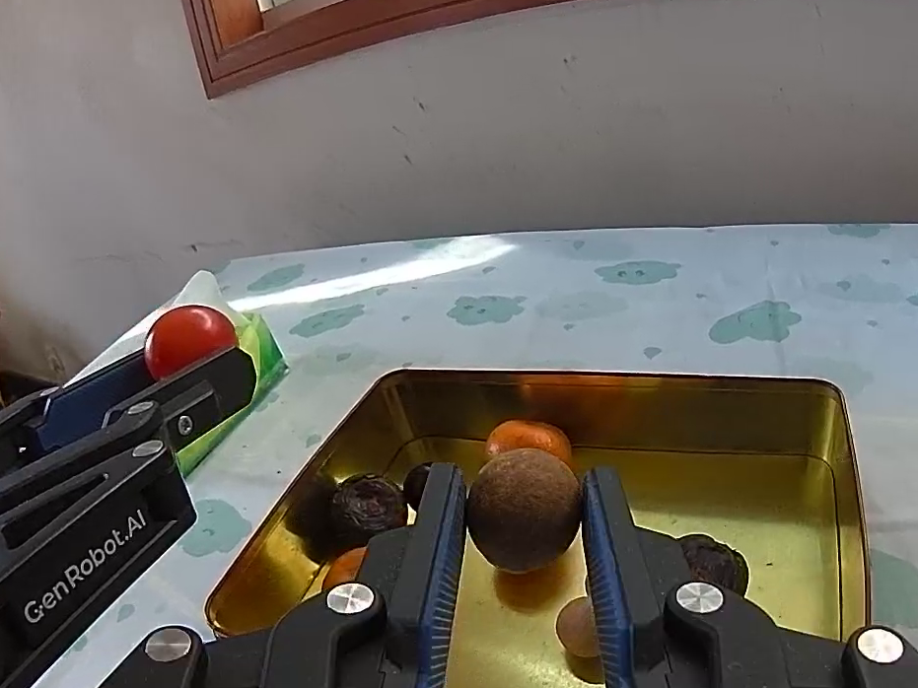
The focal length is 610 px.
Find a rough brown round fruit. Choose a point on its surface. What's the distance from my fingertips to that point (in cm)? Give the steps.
Where the fingertips would meet: pixel (528, 496), depth ≈ 12.9 cm
Rough brown round fruit: pixel (524, 505), depth ≈ 11.1 cm
Ahead = object depth - fingertip depth = 11.1 - 12.9 = -1.8 cm
Right of the fingertips ≈ -0.1 cm
Down from the fingertips ≈ -0.3 cm
Total distance = √(ahead² + right² + down²) = √((-1.8)² + (-0.1)² + (-0.3)²) = 1.8 cm
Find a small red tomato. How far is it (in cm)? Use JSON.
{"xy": [194, 331], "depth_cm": 16.5}
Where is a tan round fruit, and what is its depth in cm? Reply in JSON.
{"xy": [578, 630], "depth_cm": 20.5}
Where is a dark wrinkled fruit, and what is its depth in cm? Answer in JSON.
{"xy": [365, 505], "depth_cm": 27.3}
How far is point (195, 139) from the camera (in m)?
0.85
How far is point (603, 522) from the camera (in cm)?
9.8
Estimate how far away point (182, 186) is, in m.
0.92
